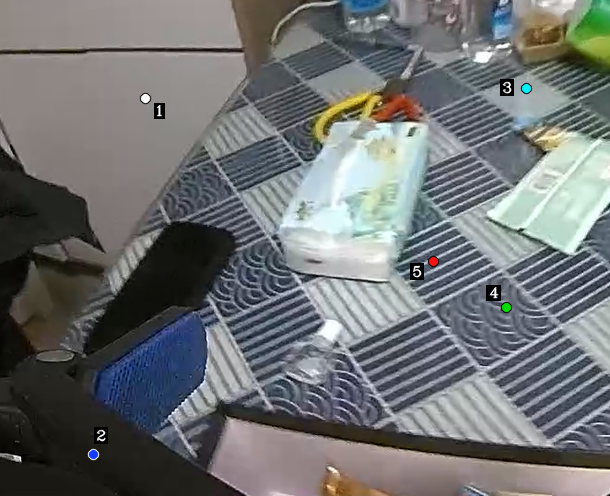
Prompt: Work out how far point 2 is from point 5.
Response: approximately 51.0 centimeters

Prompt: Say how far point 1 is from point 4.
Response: approximately 80.2 centimeters

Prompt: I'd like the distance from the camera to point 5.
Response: approximately 56.3 centimeters

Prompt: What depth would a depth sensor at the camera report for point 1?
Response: approximately 112.6 centimeters

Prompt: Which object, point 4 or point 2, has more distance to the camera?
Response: point 4

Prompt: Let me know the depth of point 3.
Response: approximately 70.9 centimeters

